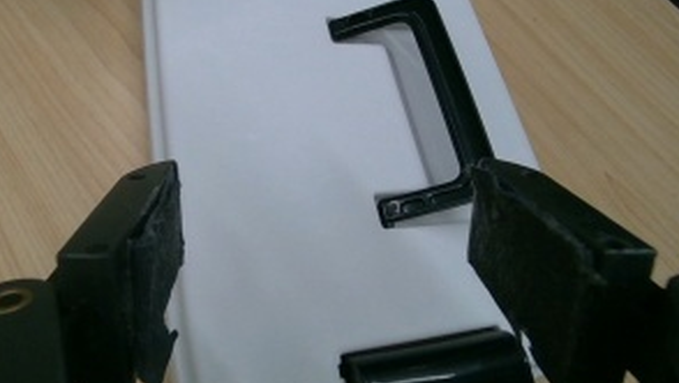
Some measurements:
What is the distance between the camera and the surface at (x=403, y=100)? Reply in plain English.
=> The surface at (x=403, y=100) sits about 24.1 centimetres away.
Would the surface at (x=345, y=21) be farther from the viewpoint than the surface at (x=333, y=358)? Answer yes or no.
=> yes
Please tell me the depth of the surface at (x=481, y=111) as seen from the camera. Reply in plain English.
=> Roughly 25.5 centimetres.
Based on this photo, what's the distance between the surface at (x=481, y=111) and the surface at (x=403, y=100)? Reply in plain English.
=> The distance is about 4.2 centimetres.
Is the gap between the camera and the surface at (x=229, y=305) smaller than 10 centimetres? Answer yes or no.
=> no
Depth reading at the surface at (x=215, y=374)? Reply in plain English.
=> Close to 16.6 centimetres.
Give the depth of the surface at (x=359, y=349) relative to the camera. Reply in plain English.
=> Roughly 18.6 centimetres.
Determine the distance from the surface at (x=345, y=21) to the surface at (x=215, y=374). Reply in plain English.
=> Somewhere around 16.9 centimetres.
